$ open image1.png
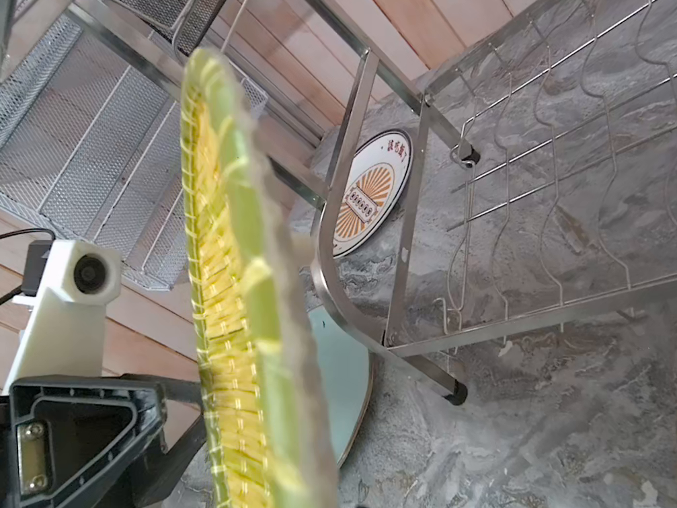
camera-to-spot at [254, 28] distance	750 mm
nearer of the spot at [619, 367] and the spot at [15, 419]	The spot at [15, 419]
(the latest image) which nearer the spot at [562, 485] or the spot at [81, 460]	The spot at [81, 460]
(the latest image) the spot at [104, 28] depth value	230 mm
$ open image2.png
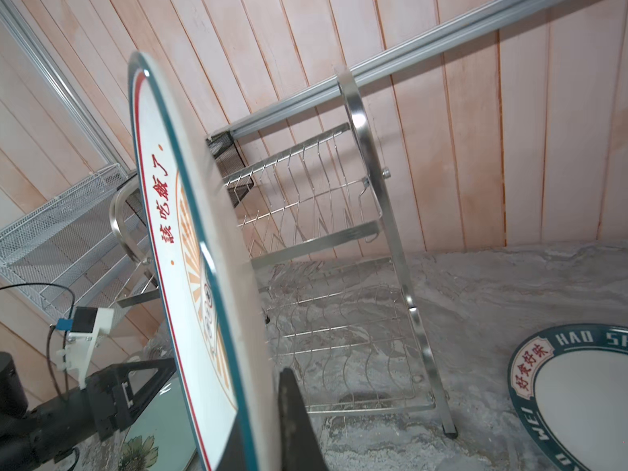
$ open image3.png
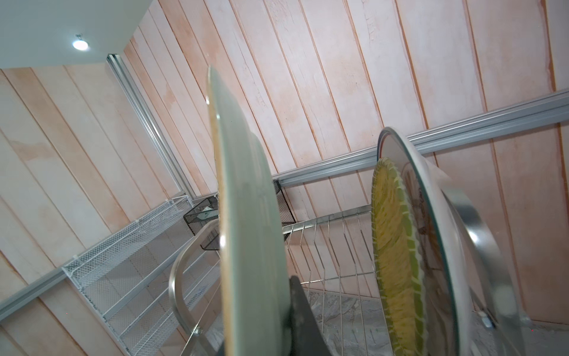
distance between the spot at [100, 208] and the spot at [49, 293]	220 mm
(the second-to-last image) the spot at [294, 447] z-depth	63 mm
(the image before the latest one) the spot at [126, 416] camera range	278 mm
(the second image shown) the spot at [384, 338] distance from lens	513 mm
